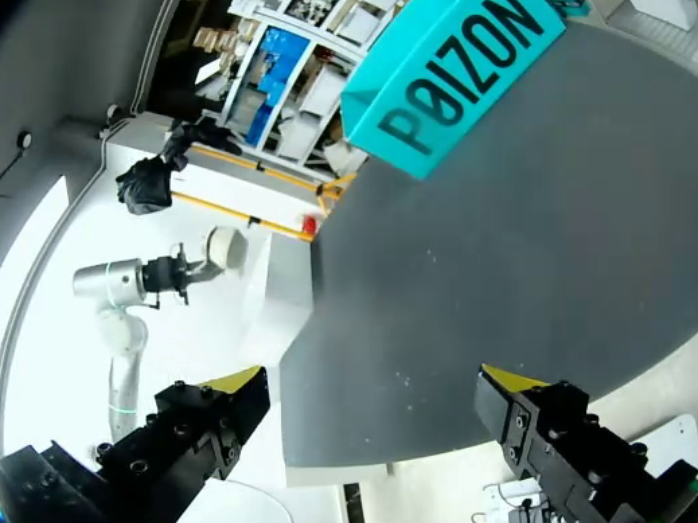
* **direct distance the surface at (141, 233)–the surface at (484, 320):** 2257 mm.
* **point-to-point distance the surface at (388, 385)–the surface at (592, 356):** 302 mm.
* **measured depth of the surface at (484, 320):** 289 mm.
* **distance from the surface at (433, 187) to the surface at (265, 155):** 2354 mm.
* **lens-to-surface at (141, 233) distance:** 1720 mm.
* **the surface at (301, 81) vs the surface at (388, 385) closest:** The surface at (388, 385).
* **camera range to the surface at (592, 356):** 166 mm.
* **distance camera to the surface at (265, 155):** 2431 mm.
